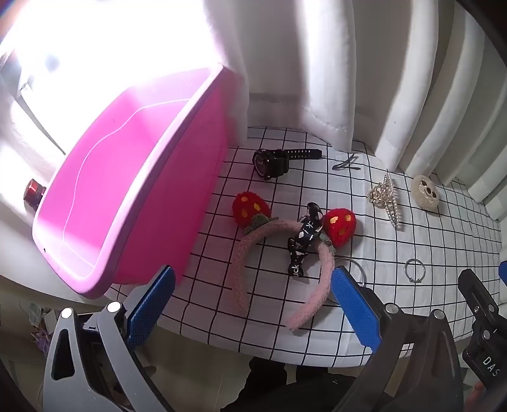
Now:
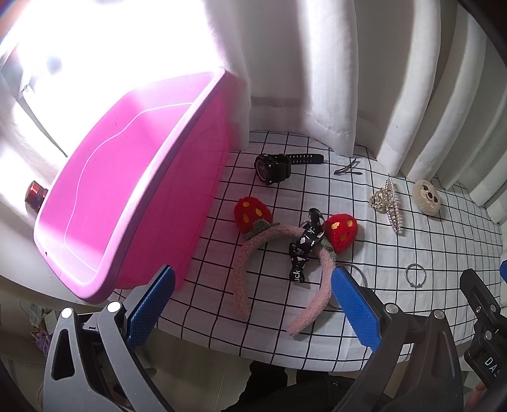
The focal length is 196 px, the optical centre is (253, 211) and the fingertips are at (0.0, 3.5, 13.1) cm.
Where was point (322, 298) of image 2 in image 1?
[321, 292]
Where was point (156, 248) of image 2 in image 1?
[154, 241]
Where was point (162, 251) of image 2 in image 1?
[161, 248]
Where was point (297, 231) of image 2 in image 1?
[295, 226]
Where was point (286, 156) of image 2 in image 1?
[284, 151]
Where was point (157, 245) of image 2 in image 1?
[155, 239]
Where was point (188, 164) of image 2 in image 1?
[186, 157]
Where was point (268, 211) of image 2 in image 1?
[267, 206]
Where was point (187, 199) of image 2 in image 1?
[185, 192]
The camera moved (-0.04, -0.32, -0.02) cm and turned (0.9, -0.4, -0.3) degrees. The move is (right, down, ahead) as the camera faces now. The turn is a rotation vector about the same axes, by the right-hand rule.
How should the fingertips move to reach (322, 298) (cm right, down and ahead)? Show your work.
Match in image 1: (321, 292)
Lens distortion: too large to triangulate
Depth ≈ 23.2 cm
Right of the camera ≈ 9.2 cm
Down from the camera ≈ 11.7 cm
From the fingertips = (right, down, depth) - fingertips = (9.2, 11.7, 23.2) - (0.0, 3.5, 13.1) = (9.2, 8.2, 10.1) cm
Between the fingers? no
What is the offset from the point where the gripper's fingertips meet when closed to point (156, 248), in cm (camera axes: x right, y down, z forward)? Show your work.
Match in image 1: (154, 241)
Lens distortion: too large to triangulate
Depth ≈ 18.9 cm
Right of the camera ≈ -10.5 cm
Down from the camera ≈ 4.0 cm
From the fingertips = (right, down, depth) - fingertips = (-10.5, 4.0, 18.9) - (0.0, 3.5, 13.1) = (-10.5, 0.5, 5.8) cm
Between the fingers? no
